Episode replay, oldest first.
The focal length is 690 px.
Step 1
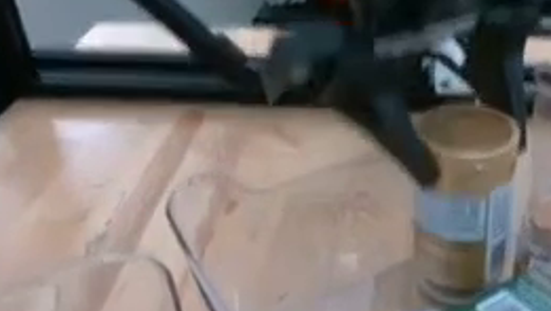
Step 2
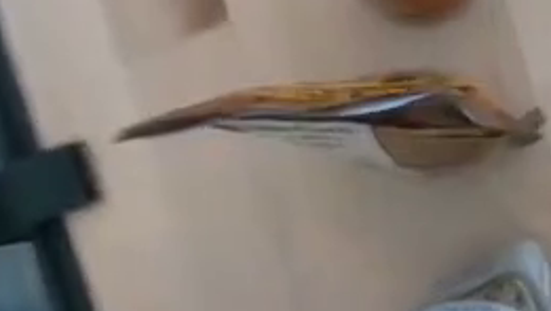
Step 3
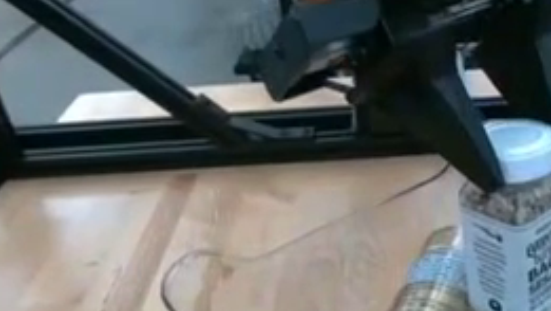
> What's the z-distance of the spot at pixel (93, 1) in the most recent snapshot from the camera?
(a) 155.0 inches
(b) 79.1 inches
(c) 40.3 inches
(a) 155.0 inches
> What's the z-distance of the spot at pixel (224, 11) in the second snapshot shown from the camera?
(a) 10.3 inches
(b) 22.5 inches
(a) 10.3 inches
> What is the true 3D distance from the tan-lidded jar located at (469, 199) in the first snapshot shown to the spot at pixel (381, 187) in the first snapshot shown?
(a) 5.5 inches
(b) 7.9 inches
(b) 7.9 inches
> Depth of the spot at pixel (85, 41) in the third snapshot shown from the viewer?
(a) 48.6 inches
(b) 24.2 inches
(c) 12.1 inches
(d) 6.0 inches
(b) 24.2 inches
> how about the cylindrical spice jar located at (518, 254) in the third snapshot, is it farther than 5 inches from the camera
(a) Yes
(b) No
(a) Yes
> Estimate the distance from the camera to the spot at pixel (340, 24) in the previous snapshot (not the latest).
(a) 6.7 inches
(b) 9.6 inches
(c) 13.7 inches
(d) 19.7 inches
(b) 9.6 inches
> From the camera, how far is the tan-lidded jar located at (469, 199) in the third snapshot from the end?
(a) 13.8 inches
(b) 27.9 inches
(a) 13.8 inches
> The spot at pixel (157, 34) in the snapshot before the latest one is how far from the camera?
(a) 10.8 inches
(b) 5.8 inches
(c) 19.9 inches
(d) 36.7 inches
(a) 10.8 inches
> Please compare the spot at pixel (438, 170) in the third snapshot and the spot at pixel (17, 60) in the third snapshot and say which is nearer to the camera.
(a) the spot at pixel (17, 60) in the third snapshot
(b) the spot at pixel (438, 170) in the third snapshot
(b) the spot at pixel (438, 170) in the third snapshot
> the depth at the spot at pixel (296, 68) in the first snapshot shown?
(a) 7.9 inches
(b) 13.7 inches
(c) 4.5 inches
(b) 13.7 inches
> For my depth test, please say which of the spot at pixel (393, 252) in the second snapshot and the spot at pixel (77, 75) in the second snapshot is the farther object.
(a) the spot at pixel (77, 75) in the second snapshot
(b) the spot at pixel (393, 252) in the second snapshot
(a) the spot at pixel (77, 75) in the second snapshot
